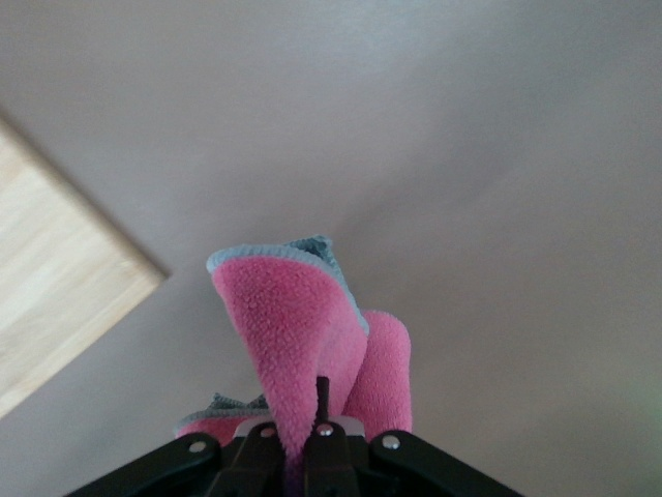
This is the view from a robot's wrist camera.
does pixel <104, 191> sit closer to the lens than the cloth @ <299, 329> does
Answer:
no
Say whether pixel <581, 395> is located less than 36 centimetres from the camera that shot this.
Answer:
no
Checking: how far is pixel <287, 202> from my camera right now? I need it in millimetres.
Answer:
Close to 373 millimetres.
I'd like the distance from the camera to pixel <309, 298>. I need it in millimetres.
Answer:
Close to 137 millimetres.
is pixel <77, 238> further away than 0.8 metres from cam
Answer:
no
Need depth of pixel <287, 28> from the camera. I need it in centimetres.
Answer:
Somewhere near 32.7 centimetres.
